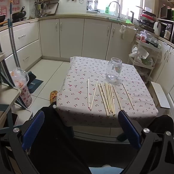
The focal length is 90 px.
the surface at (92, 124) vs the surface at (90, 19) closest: The surface at (92, 124).
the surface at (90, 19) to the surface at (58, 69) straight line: 86.7 centimeters.
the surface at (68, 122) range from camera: 38.1 centimeters.
